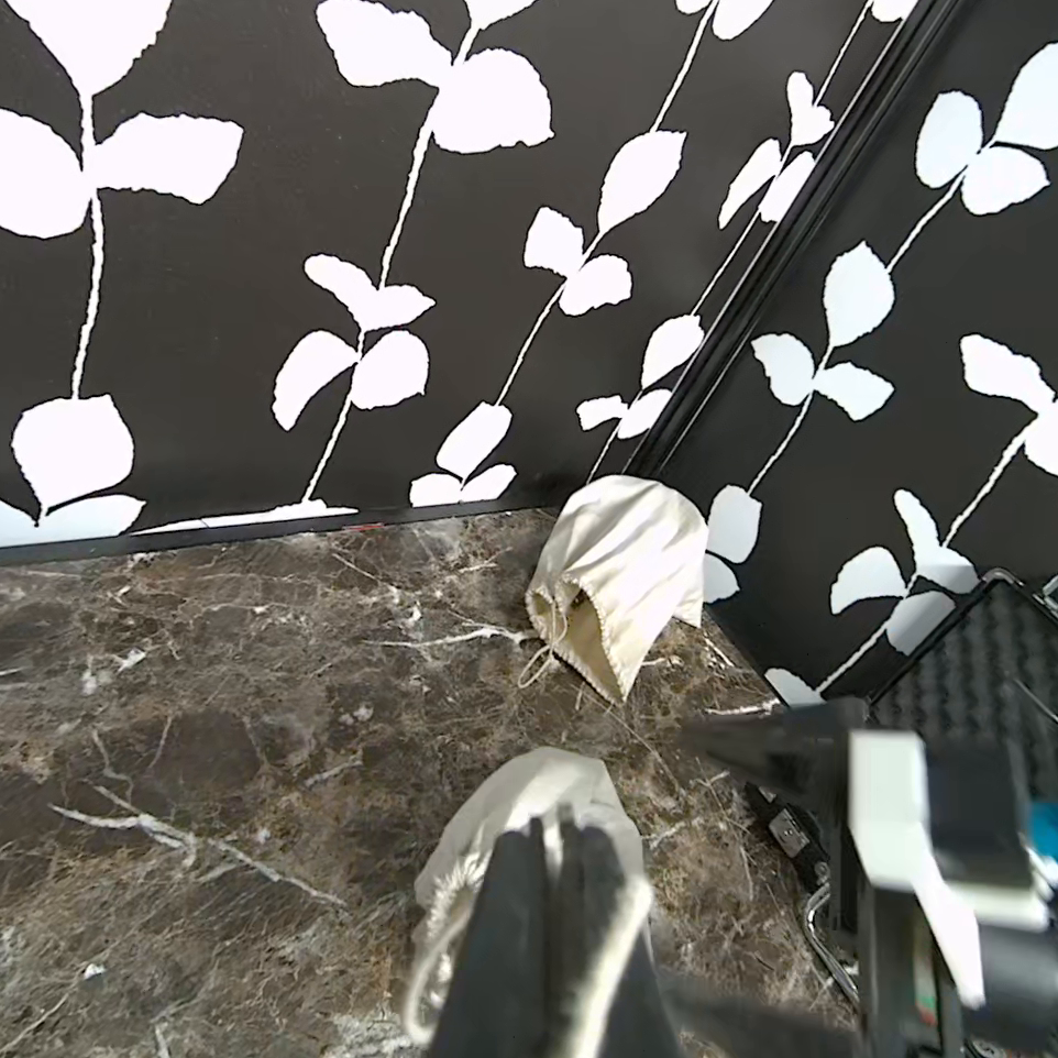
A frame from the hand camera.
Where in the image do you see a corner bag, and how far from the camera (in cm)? (617,575), 69.6 cm
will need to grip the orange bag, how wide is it No orange bag in this image
